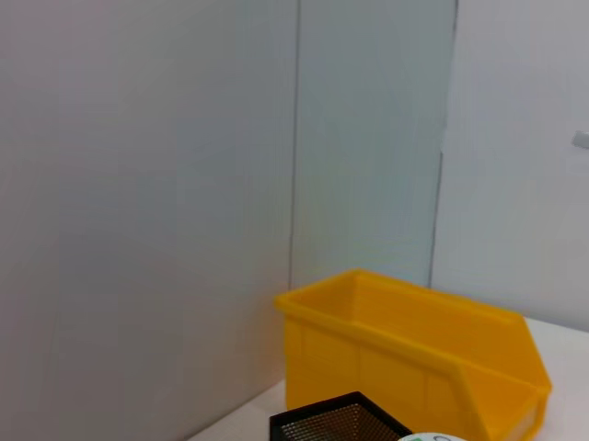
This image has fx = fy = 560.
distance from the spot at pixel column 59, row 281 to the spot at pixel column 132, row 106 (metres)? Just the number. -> 0.134
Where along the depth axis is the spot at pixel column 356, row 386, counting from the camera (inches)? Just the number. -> 19.1
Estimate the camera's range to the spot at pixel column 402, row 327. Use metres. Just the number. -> 0.586
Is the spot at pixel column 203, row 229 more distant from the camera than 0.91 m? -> no
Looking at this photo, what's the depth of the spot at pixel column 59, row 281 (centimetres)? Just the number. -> 38.5
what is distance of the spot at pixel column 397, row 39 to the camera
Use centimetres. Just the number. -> 70.9
